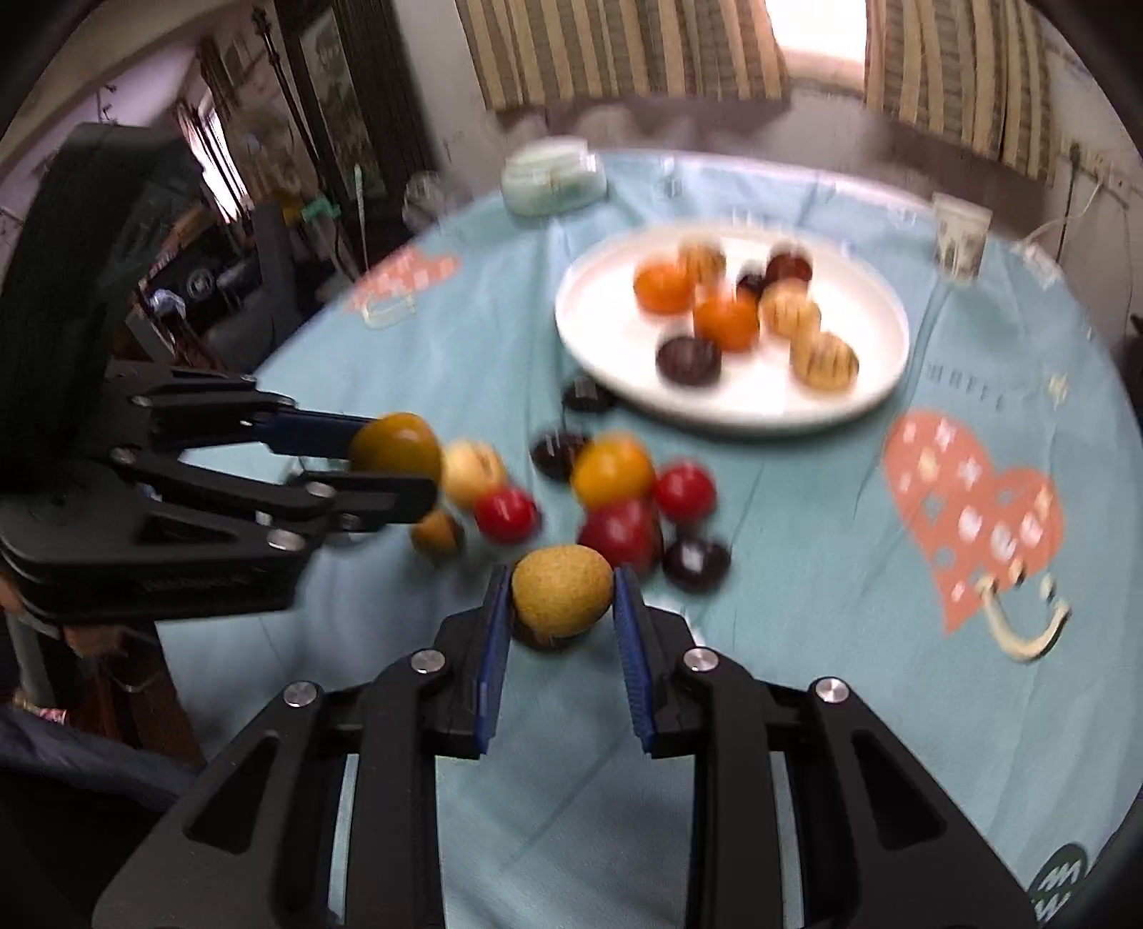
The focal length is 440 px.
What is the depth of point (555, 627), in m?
0.105
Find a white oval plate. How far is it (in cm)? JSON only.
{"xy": [601, 324], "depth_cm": 31.3}
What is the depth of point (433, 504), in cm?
14.5
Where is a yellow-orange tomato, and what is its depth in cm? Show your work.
Location: (613, 469)
Edges: (571, 479), (650, 459)
Span in pixels = sqrt((650 - 571)^2 + (479 - 459)^2) = 81 px
Physical span: about 4.0 cm
Depth = focal length * physical span / span in pixels = 440 * 4.0 / 81 = 21.7 cm
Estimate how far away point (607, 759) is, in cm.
15.5
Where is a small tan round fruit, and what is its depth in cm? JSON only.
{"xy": [561, 588], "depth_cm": 10.6}
